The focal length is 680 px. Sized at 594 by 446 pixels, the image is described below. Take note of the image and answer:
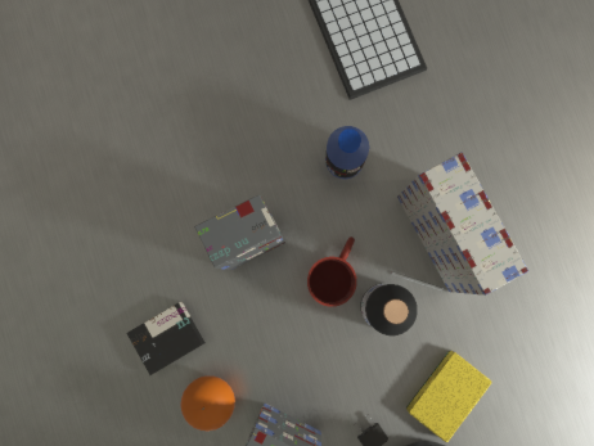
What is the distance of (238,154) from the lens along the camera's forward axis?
1.051 metres

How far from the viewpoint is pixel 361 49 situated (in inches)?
41.18

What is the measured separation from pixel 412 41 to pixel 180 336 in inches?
22.24

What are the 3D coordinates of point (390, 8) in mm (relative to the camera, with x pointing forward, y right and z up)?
(1047, 145, 333)

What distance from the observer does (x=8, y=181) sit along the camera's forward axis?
1.057 m

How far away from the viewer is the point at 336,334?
3.363 ft

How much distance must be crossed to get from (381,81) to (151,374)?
1.816 feet

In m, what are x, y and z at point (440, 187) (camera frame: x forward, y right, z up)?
(0.818, 0.174, 0.044)

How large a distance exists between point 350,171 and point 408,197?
0.090m

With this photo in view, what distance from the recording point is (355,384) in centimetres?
101.8

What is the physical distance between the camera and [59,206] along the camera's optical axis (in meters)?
1.052

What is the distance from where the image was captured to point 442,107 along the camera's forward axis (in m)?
1.050

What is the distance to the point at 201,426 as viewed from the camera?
3.148 feet

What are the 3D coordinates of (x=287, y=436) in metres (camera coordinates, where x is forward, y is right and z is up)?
(0.886, -0.012, -0.275)

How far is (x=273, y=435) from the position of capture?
85.8 cm
